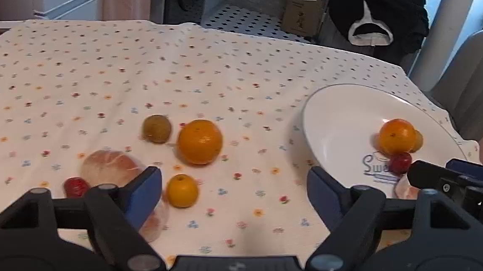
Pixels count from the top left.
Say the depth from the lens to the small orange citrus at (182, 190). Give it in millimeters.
roughly 227 millimeters
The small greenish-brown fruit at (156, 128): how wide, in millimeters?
roughly 29 millimeters
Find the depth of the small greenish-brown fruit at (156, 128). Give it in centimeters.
roughly 27.6 centimeters
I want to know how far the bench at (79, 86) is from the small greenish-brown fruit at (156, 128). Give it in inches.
roughly 5.0 inches
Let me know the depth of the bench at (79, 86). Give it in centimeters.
roughly 32.8 centimeters
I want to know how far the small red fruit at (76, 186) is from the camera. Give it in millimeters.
roughly 202 millimeters
